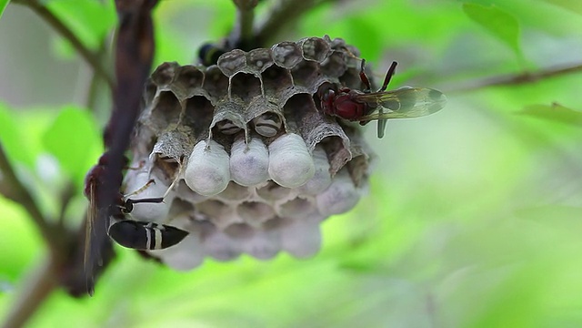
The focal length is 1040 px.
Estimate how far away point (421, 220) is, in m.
0.23
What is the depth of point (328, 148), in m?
0.16
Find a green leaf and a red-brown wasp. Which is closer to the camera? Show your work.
Green leaf: pixel (72, 139), depth ≈ 18.1 cm
Red-brown wasp: pixel (380, 101), depth ≈ 15.3 cm
Comparison: 15.3 < 18.1
Closer: red-brown wasp
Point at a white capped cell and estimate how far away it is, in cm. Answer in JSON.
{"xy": [207, 169], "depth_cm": 14.0}
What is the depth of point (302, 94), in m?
0.16
